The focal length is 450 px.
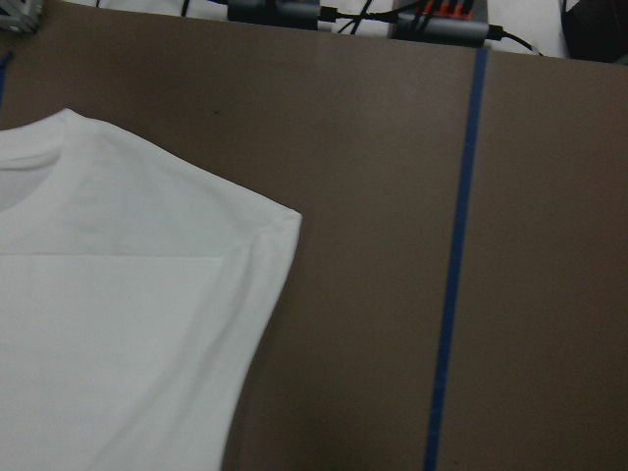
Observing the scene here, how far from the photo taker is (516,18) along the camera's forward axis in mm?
479

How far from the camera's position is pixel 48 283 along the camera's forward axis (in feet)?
1.210

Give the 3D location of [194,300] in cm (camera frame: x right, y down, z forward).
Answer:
(-9.8, 5.4, 36.9)

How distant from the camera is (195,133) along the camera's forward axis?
1.248 ft

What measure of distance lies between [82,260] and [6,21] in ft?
0.663

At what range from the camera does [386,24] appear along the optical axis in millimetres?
460

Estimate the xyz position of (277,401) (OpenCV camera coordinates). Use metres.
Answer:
(-0.031, 0.135, 0.365)

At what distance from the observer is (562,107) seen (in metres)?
0.385

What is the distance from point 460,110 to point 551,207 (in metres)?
0.111

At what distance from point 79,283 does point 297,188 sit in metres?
0.193

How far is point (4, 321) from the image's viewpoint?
36.6cm

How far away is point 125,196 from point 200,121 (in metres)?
0.089

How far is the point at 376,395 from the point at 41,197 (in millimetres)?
319

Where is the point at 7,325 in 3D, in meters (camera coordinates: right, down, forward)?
(-0.249, 0.074, 0.365)

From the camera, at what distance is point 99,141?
377 mm

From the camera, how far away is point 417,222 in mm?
377

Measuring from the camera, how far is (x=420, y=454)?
364mm

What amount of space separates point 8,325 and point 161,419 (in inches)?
5.75
